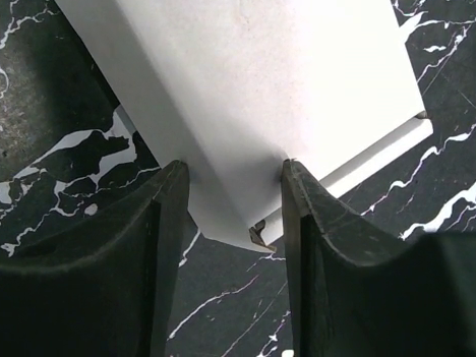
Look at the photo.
With a tolerance of 2 centimeters, is the gripper pointed at the paper box seen at [231, 21]? Yes or no?
no

